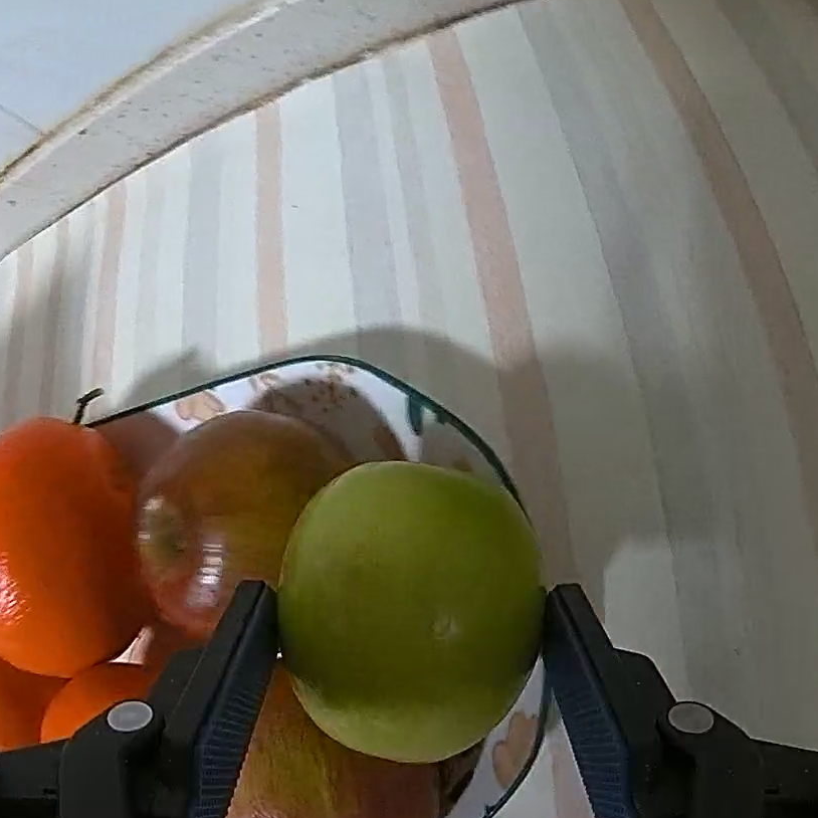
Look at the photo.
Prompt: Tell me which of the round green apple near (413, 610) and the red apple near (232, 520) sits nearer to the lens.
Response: round green apple

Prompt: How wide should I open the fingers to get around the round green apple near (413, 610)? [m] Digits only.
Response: 0.047

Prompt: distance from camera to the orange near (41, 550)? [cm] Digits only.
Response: 15.7

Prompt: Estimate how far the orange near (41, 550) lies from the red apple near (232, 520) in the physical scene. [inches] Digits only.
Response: 2.8

